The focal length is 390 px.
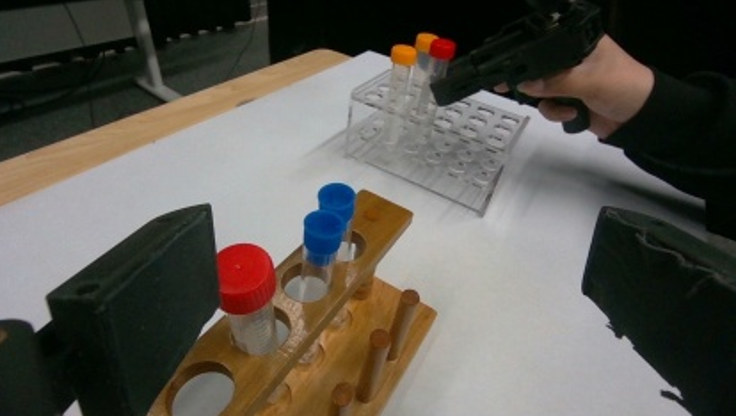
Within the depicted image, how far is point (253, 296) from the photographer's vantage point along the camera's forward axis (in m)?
0.116

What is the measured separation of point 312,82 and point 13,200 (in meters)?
0.351

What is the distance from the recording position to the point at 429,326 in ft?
0.815

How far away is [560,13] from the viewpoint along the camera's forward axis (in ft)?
0.993

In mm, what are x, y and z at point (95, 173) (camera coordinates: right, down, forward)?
(-245, -31, 341)

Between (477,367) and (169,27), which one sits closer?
(477,367)

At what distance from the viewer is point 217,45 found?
221.1cm

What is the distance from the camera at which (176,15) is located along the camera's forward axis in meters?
2.097

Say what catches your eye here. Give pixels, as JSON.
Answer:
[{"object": "wooden rack", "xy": [388, 347]}]

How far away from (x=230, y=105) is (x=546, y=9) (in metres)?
0.377

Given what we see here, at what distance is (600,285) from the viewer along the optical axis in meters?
0.082

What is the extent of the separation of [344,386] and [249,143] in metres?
0.312

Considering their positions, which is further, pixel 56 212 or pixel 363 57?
pixel 363 57

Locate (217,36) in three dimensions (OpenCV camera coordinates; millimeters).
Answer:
(-904, -1033, 2300)

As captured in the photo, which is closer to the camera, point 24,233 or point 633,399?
point 633,399

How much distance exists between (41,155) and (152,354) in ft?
1.443

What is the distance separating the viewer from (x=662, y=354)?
69mm

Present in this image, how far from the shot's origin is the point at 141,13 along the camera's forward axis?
1468 mm
